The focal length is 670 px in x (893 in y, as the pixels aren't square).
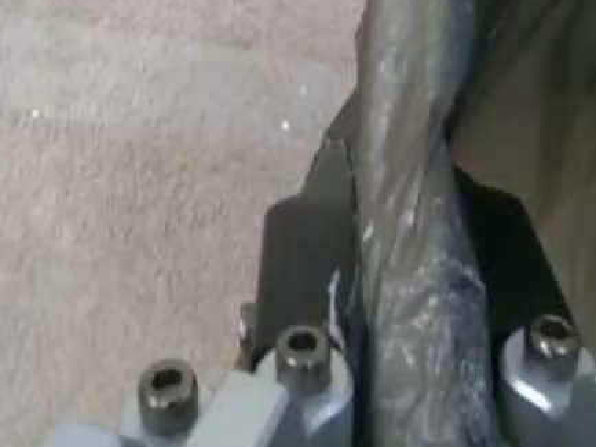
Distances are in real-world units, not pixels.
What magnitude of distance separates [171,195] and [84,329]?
61 millimetres

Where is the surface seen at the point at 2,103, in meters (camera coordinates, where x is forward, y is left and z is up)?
(0.314, 0.139, 0.042)

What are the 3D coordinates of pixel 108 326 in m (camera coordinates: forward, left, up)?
(0.288, 0.081, -0.033)

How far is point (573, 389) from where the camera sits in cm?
9.2

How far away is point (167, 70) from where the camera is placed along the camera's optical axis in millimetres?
338

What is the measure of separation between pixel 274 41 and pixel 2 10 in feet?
0.452

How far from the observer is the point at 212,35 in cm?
35.1

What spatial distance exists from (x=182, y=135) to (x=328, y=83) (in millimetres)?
83

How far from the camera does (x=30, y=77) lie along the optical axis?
32.1cm

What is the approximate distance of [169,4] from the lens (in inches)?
13.87

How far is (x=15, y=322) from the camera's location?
0.280 m

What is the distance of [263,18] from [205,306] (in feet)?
0.422

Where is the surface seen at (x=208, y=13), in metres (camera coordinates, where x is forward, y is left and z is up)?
(0.355, 0.047, 0.084)

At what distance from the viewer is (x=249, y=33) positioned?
1.168 ft

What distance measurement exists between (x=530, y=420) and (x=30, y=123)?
27.4 centimetres

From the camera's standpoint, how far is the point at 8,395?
0.269m

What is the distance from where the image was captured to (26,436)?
0.874 feet
